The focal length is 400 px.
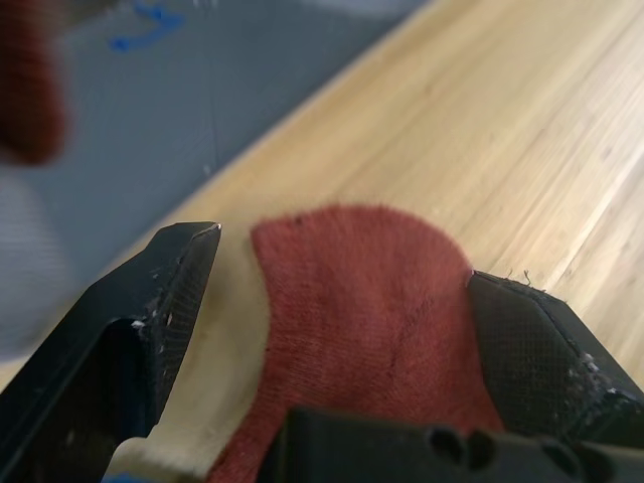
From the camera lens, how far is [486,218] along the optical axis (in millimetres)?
129

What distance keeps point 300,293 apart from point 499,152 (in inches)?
3.67

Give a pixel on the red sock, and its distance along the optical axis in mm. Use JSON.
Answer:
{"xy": [372, 302], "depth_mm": 101}

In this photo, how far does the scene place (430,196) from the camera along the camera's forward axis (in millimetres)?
129

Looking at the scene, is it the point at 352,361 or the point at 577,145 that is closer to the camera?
the point at 352,361

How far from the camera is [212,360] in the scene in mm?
92

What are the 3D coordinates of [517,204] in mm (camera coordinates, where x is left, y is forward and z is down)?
(-66, 134, -12)

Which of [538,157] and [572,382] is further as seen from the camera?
[538,157]

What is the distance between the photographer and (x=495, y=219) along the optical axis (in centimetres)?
12.9

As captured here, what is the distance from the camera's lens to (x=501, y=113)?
0.15 metres

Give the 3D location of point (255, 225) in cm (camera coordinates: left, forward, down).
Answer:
(1.9, 11.2, -0.4)

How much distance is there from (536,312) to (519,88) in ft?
0.38

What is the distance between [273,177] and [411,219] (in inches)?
1.74

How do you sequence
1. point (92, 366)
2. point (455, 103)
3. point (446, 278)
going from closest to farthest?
point (92, 366) < point (446, 278) < point (455, 103)

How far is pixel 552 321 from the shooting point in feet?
0.24

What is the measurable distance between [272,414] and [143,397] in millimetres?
32

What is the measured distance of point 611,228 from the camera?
0.13 m

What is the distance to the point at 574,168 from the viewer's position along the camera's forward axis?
0.14 m
